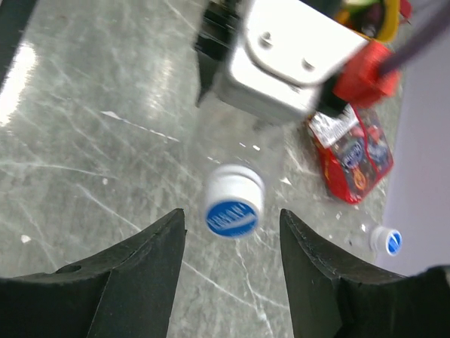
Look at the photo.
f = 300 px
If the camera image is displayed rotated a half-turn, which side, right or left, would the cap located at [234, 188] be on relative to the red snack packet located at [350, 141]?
right
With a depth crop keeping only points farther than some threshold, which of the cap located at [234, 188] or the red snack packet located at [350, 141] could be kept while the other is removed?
the red snack packet
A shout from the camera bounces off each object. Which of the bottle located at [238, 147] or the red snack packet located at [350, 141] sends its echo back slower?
the red snack packet
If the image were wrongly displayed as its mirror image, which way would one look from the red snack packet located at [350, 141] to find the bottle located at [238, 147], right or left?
right
